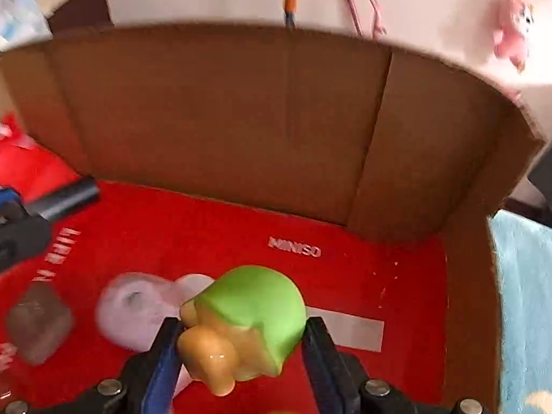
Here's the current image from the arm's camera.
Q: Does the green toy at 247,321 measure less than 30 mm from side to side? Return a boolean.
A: False
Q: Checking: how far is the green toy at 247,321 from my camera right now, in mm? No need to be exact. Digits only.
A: 98
